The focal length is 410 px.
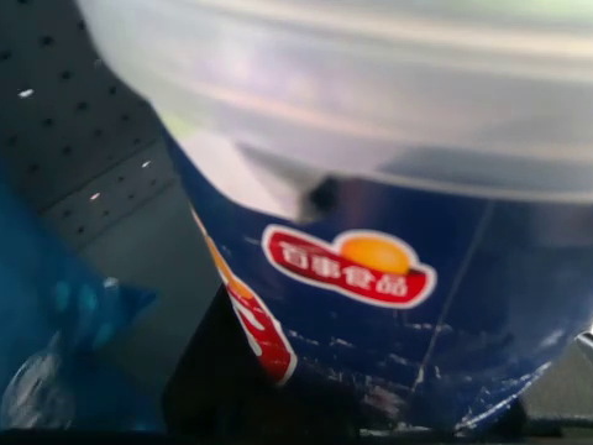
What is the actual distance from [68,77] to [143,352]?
201 mm

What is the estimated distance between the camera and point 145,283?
34.4 cm

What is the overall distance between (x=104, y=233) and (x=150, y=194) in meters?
0.05

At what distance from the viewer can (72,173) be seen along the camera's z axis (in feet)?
1.08

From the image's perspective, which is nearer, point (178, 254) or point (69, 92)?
point (69, 92)

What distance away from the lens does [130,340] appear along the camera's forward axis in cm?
31.3

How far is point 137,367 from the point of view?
30.2 centimetres

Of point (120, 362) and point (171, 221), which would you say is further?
point (171, 221)

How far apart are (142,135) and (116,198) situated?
0.06 metres

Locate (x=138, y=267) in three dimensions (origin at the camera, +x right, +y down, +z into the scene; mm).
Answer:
(-132, 38, 353)

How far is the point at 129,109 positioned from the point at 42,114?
6.3 centimetres

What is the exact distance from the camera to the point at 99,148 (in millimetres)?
337

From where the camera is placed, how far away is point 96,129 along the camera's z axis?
0.33 meters

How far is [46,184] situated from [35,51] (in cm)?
9.7

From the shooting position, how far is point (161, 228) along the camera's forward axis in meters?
0.38

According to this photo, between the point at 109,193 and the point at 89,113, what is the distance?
0.08 meters

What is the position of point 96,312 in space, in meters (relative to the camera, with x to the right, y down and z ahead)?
(-0.136, 0.062, 0.288)

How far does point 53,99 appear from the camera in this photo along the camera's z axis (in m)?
0.29

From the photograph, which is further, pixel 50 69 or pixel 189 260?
pixel 189 260

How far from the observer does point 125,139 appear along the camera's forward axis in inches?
13.74

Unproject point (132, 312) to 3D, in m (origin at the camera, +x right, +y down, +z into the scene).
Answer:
(-0.126, 0.070, 0.323)
